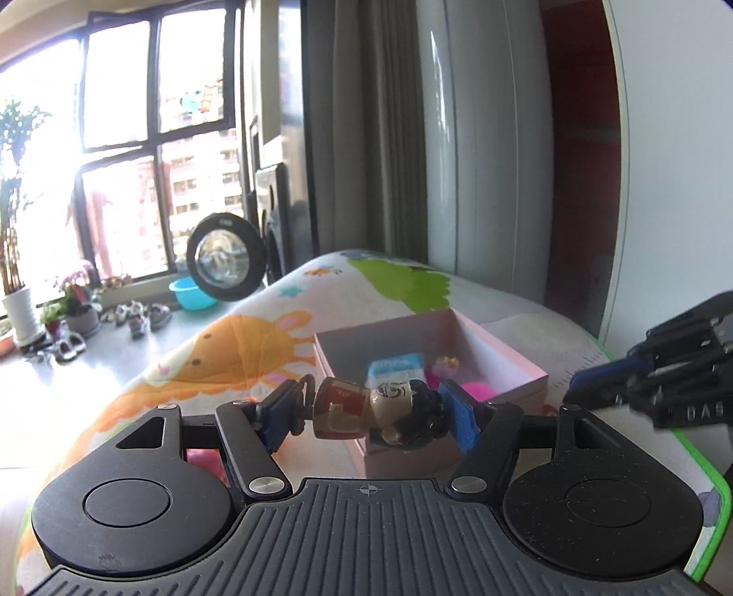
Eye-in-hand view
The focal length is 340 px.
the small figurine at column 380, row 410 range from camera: 0.4 ft.
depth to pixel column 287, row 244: 4.0 ft.
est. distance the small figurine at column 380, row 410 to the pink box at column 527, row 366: 0.9 ft.
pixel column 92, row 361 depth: 4.9 ft.
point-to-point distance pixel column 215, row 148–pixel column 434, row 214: 6.8 ft.
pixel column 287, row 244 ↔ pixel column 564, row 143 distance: 3.4 ft.
